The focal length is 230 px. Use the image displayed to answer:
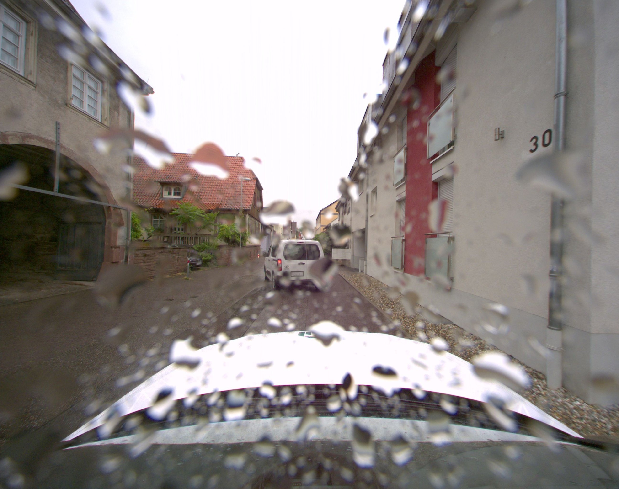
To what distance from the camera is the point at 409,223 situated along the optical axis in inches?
274

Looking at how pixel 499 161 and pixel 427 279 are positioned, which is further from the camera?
pixel 427 279

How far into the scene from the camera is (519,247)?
3.17 meters

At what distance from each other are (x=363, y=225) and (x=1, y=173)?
14.7 metres

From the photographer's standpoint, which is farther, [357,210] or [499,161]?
[357,210]

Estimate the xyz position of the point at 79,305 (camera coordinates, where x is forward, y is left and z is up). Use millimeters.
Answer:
(5262, 5327, -1411)

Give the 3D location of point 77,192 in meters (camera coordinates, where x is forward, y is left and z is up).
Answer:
(7.71, 7.86, 1.66)

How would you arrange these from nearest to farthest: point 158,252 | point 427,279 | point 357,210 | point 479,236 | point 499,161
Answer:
point 499,161, point 479,236, point 427,279, point 158,252, point 357,210

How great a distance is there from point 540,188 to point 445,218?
8.12 feet

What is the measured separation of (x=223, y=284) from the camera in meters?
9.00

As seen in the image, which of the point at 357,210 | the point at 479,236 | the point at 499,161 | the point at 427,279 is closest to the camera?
the point at 499,161

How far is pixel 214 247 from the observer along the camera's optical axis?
53.0 feet

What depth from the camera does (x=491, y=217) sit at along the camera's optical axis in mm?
3708

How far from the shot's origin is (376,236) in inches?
426

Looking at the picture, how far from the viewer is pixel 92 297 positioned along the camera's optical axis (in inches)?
240

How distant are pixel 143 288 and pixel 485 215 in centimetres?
940

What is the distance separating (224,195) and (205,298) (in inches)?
574

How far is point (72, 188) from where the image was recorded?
7.71 metres

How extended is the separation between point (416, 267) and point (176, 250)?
402 inches

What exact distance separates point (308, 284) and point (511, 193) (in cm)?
565

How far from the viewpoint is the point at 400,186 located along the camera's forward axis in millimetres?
7772

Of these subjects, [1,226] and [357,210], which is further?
[357,210]

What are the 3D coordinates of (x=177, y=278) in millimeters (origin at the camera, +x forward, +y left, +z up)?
(9838, 5809, -1474)
